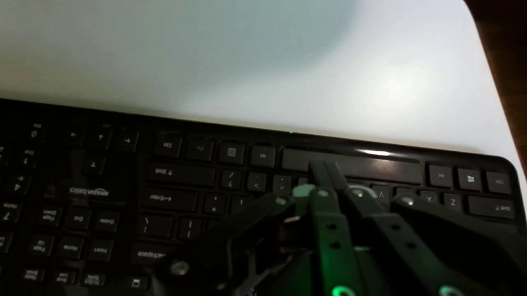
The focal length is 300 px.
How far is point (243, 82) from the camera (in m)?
0.26
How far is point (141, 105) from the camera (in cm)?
24.7
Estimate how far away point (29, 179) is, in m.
0.21
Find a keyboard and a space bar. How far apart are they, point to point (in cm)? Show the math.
Keyboard: at (121, 182), depth ≈ 21.5 cm
Space bar: at (364, 167), depth ≈ 23.3 cm
Difference in the image plane ≈ 18.0 cm
Depth difference = 23.3 - 21.5 = 1.8 cm
Straight-line distance = √(difference in the image plane² + depth difference²) = √(18.0² + 1.8²) = 18.1 cm
